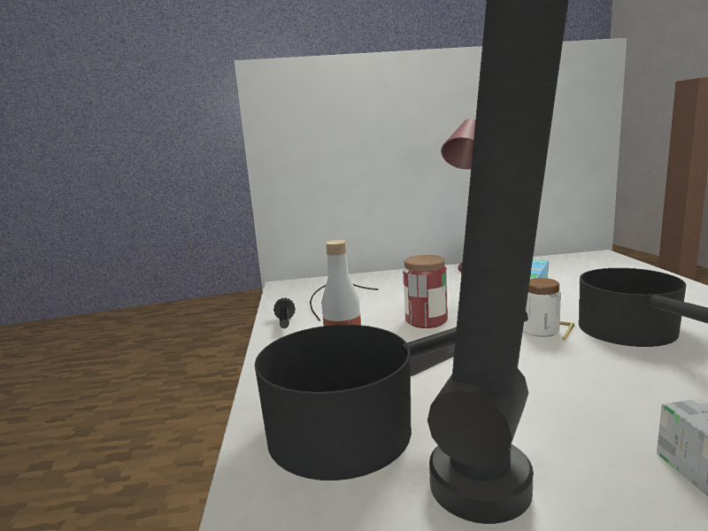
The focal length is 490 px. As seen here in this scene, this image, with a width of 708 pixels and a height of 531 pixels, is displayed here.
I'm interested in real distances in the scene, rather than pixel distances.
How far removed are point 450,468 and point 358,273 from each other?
2.978ft

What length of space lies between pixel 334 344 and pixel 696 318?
0.517 metres

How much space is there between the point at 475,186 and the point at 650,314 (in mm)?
574

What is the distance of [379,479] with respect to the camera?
56.3 centimetres

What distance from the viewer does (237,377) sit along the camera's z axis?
2.633 m

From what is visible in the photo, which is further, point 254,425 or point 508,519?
point 254,425

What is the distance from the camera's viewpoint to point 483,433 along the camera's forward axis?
0.466 metres

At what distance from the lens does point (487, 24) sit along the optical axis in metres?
0.396

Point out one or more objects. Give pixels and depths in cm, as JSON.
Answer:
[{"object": "pot", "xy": [340, 418], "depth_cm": 54.3}, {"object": "jar", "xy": [425, 291], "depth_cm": 95.6}, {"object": "bolt", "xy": [284, 311], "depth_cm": 104.3}]

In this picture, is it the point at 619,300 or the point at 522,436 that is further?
the point at 619,300

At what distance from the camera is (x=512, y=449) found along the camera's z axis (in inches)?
21.42

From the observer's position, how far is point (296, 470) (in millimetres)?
576

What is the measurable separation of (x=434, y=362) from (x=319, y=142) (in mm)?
730

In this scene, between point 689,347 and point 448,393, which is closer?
point 448,393

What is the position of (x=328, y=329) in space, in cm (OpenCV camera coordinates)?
(-3.7, 9.5, 72.4)

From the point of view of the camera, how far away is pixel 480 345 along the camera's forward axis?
1.505ft

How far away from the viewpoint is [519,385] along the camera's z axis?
0.507 meters

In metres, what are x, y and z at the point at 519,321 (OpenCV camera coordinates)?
(0.155, 0.053, 0.455)
